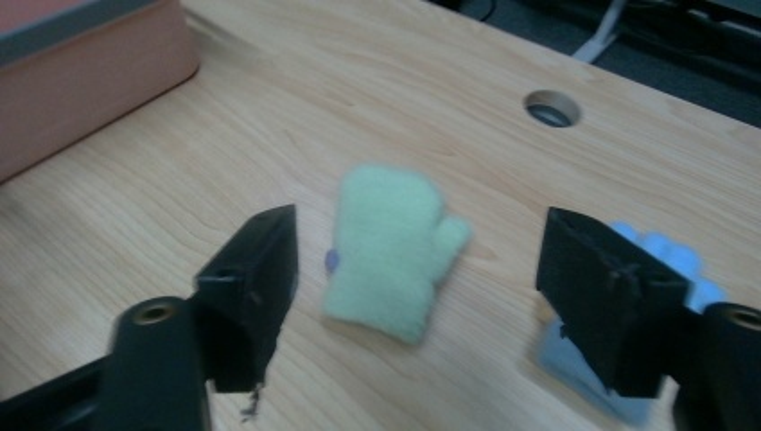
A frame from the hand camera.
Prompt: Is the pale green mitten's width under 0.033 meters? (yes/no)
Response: No

